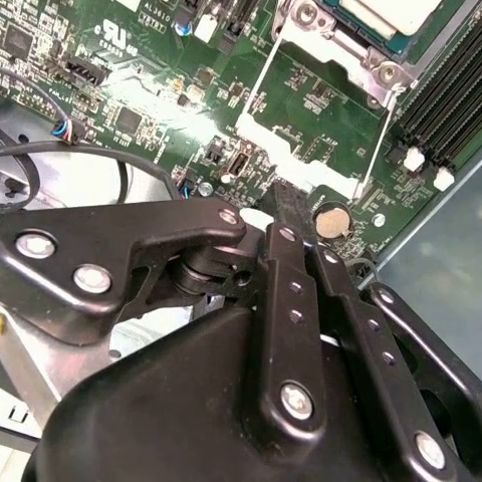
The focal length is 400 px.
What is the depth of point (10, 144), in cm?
20.1
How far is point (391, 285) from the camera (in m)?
0.225
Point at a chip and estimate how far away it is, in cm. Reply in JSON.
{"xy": [18, 42], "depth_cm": 18.3}
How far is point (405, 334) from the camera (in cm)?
11.1
